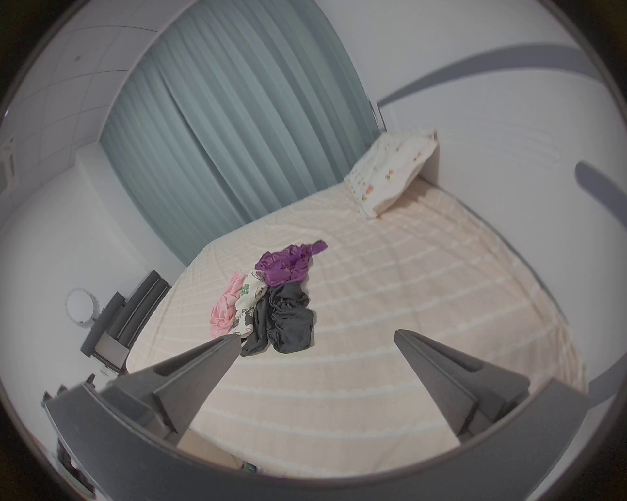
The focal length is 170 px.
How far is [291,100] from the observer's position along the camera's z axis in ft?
3.648

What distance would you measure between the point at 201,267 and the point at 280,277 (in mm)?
1057

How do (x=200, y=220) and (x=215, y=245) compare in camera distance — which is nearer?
(x=215, y=245)

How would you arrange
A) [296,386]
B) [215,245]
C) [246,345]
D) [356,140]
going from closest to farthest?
1. [296,386]
2. [246,345]
3. [356,140]
4. [215,245]

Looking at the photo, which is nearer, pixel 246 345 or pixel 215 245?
pixel 246 345

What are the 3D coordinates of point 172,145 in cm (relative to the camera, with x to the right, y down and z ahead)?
(-156.2, -117.2, 134.3)

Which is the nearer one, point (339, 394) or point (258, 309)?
point (339, 394)

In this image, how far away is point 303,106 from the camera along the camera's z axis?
45.11 inches

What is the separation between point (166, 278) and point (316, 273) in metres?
2.913

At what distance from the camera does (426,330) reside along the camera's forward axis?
28.3cm

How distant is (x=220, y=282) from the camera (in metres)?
0.862

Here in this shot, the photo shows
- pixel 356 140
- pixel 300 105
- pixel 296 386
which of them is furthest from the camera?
pixel 356 140

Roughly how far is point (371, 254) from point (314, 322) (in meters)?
0.272

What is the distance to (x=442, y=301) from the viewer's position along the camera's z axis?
0.308 meters

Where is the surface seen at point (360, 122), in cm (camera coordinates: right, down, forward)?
(40.8, -110.8, 122.1)

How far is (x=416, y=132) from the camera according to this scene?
1.735ft

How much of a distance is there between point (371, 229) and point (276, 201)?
4.316 ft

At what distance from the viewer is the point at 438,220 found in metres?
0.483

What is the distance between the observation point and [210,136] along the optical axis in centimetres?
131.1

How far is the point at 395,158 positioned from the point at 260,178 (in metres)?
1.348

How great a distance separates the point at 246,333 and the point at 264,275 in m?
0.192

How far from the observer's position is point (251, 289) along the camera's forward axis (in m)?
0.514

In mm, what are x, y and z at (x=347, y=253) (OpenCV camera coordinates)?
(120, 10, 578)
